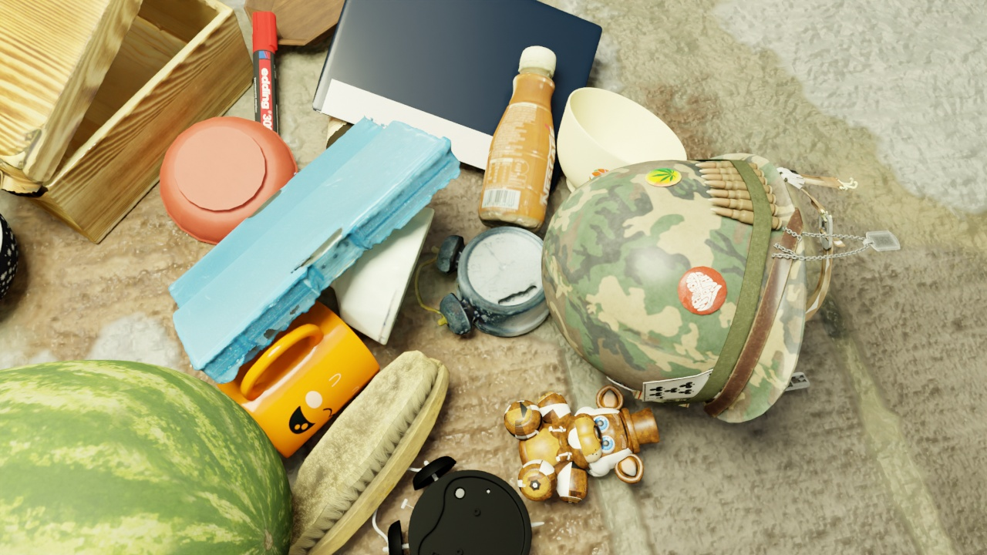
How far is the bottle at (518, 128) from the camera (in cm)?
63.3
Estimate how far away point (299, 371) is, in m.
0.494
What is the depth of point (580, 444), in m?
0.516
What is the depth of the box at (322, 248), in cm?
54.7
